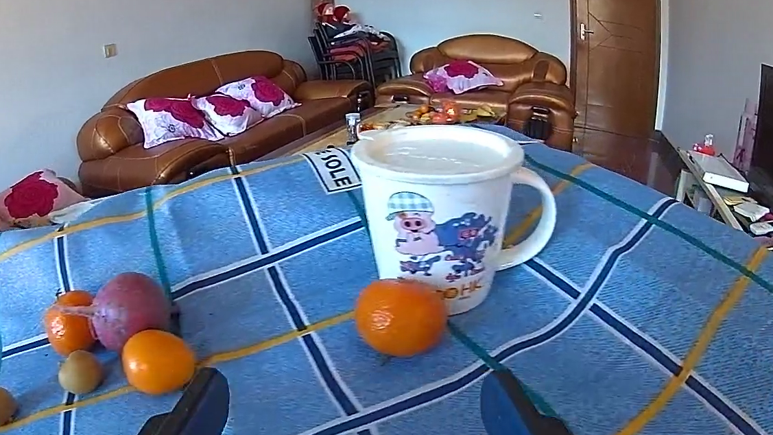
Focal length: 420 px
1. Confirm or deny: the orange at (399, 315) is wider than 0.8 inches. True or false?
True
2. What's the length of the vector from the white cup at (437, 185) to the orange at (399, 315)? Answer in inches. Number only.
2.6
